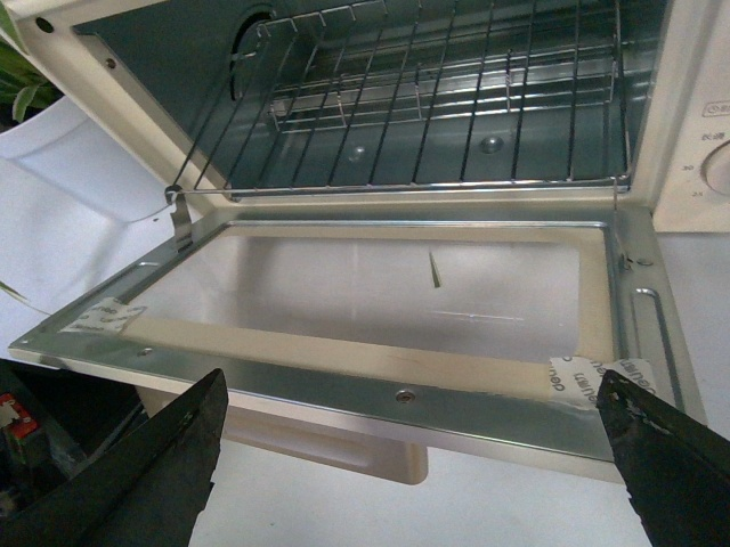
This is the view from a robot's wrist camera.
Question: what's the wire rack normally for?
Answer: holding food while it cooks

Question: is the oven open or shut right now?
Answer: It's open, with the front folded down.

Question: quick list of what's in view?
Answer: toaster oven, wire rack, dial, white plant pot, leaves, gripper fingers

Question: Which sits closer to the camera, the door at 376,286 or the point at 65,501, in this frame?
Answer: Pretty sure it's the point at 65,501.

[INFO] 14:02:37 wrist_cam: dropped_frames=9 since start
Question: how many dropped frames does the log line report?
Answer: 9 frames

